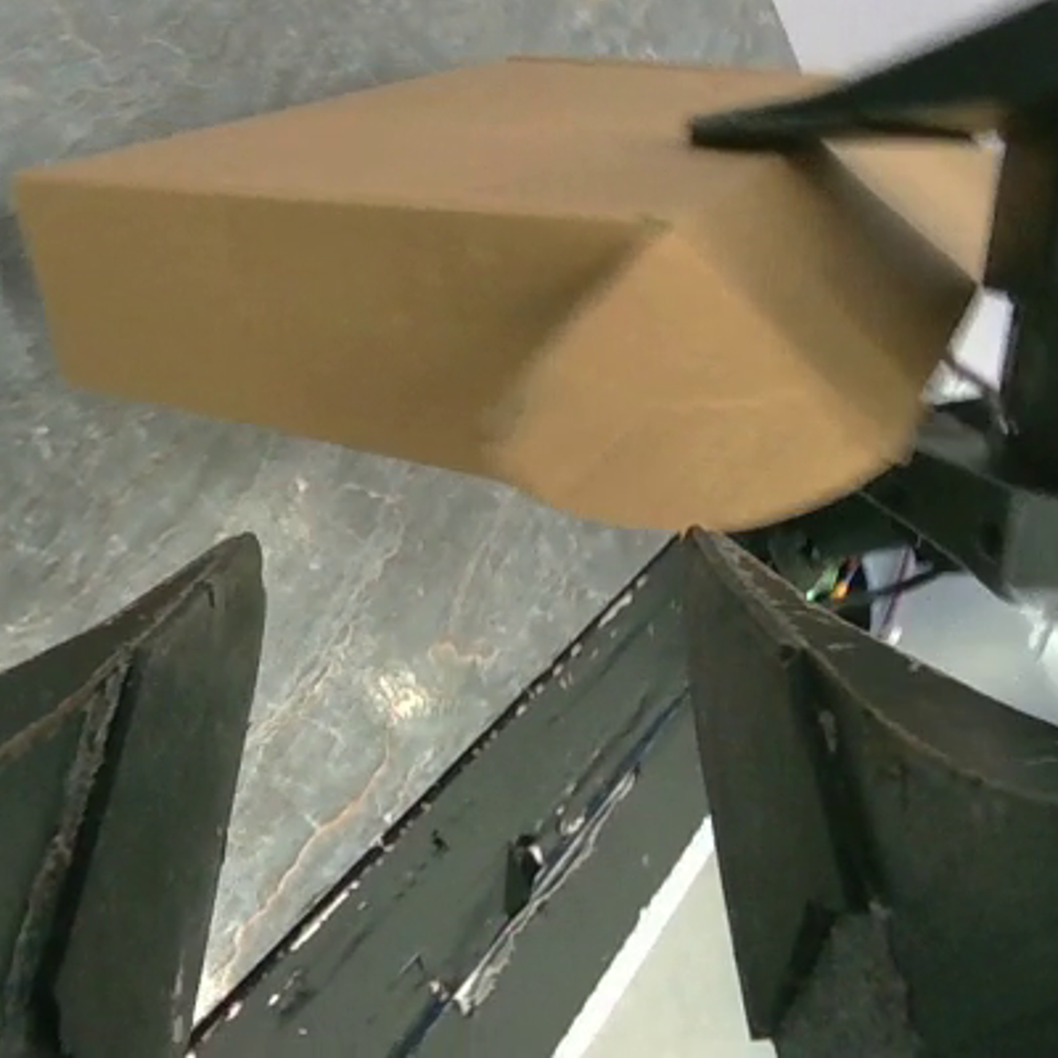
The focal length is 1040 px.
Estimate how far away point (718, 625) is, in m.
0.128
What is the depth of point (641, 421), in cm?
17.7
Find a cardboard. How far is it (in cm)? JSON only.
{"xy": [482, 271], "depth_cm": 20.9}
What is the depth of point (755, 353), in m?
0.183
